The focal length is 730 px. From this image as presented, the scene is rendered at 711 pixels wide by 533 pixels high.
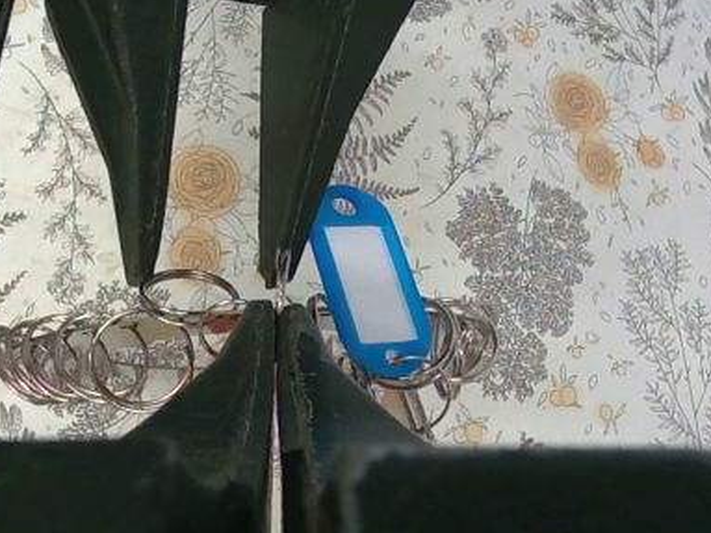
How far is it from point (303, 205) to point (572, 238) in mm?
309

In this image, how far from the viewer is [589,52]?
1.543 ft

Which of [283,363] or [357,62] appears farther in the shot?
[357,62]

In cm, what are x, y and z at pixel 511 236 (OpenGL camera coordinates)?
(8.7, 1.7, -42.3)

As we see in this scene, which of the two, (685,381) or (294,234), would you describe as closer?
(294,234)

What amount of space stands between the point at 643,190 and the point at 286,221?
35.4 cm

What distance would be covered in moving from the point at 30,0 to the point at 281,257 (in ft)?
0.965

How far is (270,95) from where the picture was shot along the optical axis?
17.7cm

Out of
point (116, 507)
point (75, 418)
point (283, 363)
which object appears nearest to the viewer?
point (116, 507)

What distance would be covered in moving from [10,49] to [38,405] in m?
0.185

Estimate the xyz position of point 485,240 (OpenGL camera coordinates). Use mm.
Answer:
(72, 15, -418)

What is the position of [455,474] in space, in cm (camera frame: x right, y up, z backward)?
(0.5, -1.0, -3.5)

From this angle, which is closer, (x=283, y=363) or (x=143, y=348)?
(x=283, y=363)

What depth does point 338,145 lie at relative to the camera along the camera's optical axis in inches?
6.11

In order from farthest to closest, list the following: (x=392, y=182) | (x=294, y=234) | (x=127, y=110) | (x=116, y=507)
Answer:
(x=392, y=182) > (x=294, y=234) > (x=127, y=110) > (x=116, y=507)

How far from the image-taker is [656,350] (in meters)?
0.435

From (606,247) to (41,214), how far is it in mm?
316

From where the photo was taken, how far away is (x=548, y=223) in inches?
17.03

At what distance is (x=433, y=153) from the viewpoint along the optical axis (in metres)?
0.420

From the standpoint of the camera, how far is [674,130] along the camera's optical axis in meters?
0.476

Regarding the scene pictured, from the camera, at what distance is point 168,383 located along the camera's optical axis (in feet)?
1.153

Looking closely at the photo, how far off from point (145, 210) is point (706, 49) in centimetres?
46.9

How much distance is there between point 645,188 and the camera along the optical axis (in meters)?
0.458
